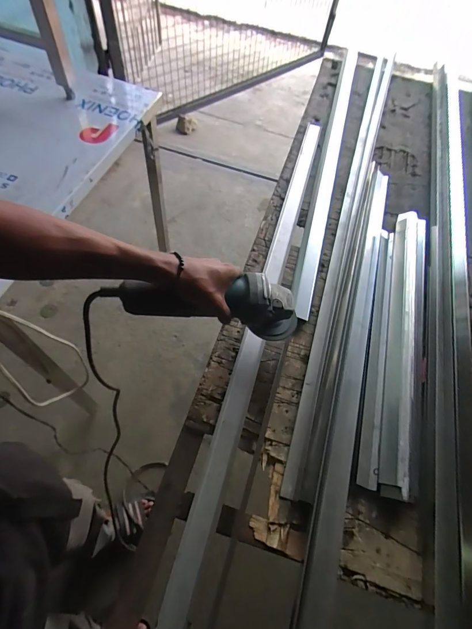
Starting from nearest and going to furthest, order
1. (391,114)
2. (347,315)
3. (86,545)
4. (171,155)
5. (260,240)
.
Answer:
(347,315), (260,240), (86,545), (391,114), (171,155)

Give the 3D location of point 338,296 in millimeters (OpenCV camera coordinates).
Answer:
(211, -36, 675)

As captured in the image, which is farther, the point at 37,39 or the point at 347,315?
the point at 37,39

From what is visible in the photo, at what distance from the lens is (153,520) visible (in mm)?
469

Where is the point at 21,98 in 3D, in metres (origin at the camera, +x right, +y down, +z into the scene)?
(-0.594, -0.599, 0.909)

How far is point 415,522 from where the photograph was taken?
19.14 inches

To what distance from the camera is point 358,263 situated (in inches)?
27.97

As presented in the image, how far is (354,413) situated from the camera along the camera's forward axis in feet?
1.819

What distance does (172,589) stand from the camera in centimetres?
42.5

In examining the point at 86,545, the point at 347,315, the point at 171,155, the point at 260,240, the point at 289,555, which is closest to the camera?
the point at 289,555

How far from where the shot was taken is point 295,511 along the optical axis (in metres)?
0.486

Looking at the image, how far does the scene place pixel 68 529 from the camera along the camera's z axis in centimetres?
49.1

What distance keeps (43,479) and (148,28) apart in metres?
2.568

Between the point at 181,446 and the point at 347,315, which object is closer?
the point at 181,446

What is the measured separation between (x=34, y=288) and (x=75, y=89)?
0.956m

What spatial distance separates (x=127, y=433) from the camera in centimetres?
123.2

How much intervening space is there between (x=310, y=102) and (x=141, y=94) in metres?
0.509

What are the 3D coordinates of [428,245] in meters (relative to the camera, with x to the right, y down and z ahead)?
(0.450, -0.161, 0.768)

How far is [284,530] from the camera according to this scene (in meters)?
0.472

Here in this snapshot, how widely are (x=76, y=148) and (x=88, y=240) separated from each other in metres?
0.783

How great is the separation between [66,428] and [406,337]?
1.147 m

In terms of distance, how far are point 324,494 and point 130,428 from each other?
945 millimetres

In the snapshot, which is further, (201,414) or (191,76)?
(191,76)
